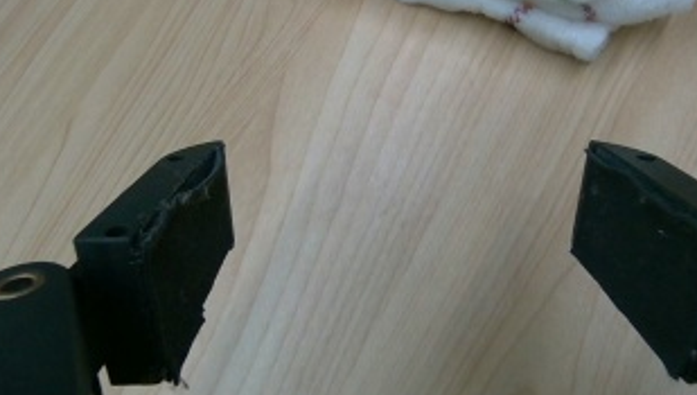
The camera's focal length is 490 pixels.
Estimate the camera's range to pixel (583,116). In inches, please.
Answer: 6.1
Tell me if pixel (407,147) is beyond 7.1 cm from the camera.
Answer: Yep.
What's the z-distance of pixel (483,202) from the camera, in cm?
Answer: 15.6
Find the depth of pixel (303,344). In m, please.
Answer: 0.161
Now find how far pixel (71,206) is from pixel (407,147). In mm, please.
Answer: 150
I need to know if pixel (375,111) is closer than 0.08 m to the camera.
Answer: Nope.
